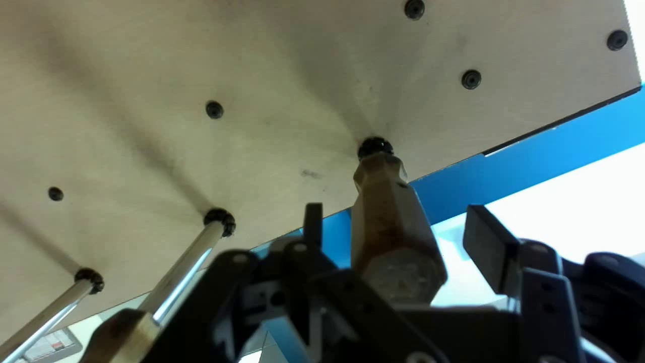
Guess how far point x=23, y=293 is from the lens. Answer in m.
Approx. 0.368 metres
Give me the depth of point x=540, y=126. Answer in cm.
Approx. 28.2 centimetres
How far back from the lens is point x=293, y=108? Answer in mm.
Approx. 289 millimetres
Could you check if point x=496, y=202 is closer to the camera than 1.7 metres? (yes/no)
No
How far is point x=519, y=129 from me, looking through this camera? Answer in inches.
Approx. 11.2 inches
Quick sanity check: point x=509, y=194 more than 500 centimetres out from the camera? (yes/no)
No
